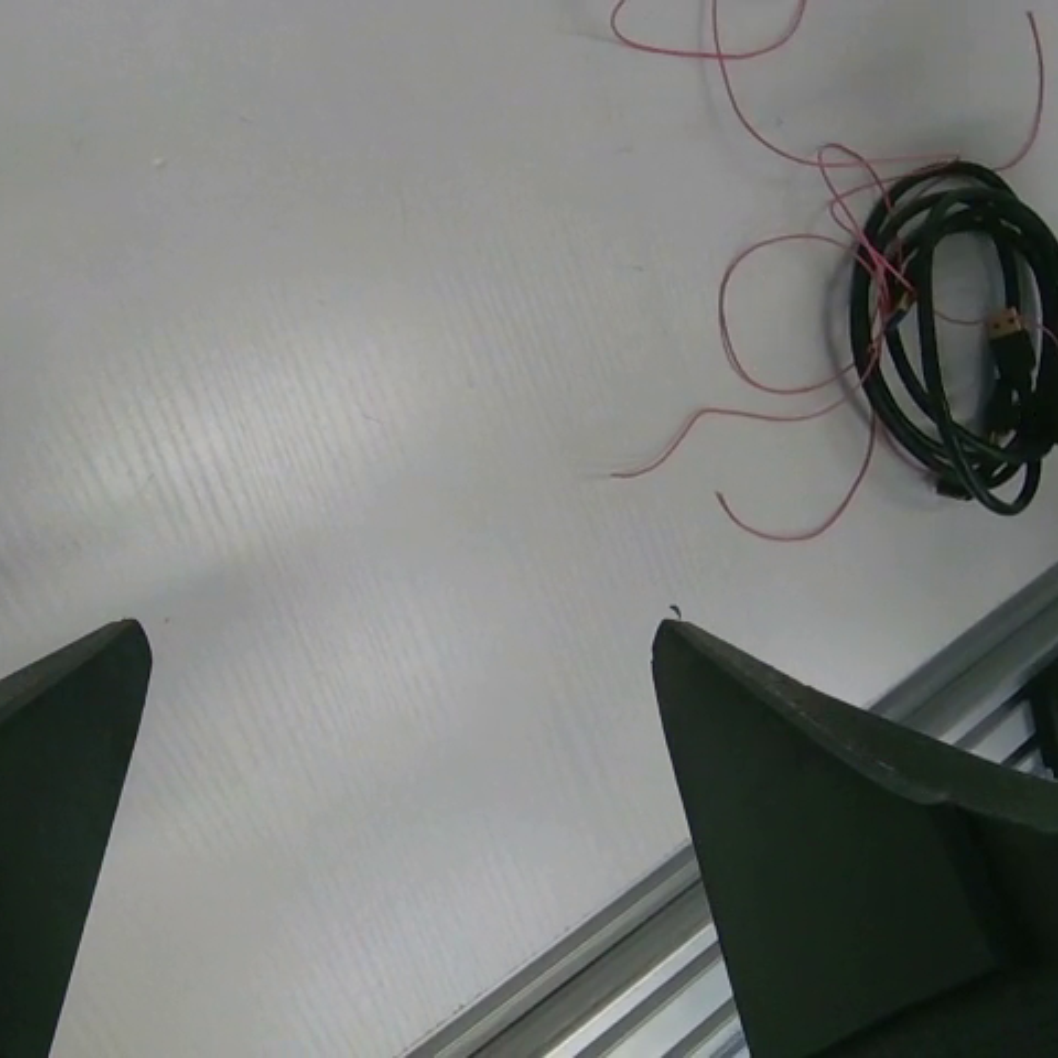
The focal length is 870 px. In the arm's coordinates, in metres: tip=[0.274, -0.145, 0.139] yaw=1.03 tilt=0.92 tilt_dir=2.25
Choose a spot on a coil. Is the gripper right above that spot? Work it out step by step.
Coil: at (904, 419)
Going straight down, the gripper lands at: (229, 583)
Gap right in the image ≈ 0.301 m
Gap up in the image ≈ 0.063 m
Image right, in the arm's axes = (cos(yaw), sin(yaw)) = (cos(1.03), sin(1.03)) = (0.515, 0.857)
Image up, in the arm's axes = (-sin(yaw), cos(yaw)) = (-0.857, 0.515)
Move = gap right × image right + gap up × image up = 0.301 × (0.515, 0.857) + 0.063 × (-0.857, 0.515) = (0.101, 0.290) m
Goal = tip + move = (0.274, -0.145) + (0.101, 0.290) = (0.375, 0.145) m
Distance to move = √(0.101² + 0.290²) = 0.307 m
Lined up (within 0.02 m)? 0.307 ≥ 0.02, so no
